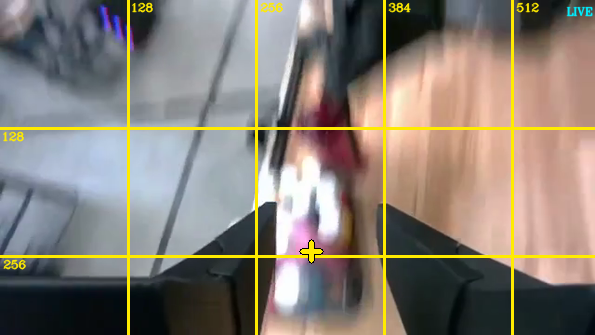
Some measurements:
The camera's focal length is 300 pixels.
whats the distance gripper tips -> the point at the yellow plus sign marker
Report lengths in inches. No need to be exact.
9

